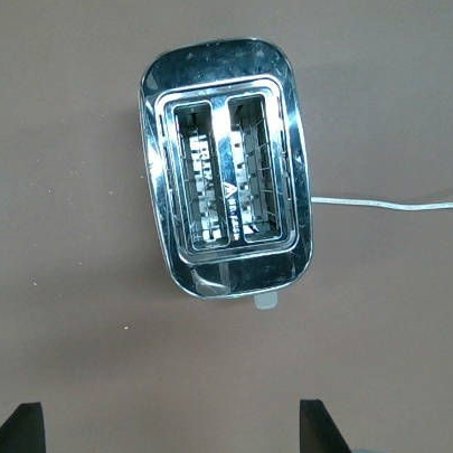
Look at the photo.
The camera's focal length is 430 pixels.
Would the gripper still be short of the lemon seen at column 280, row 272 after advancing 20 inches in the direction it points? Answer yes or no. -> I don't see a lemon.
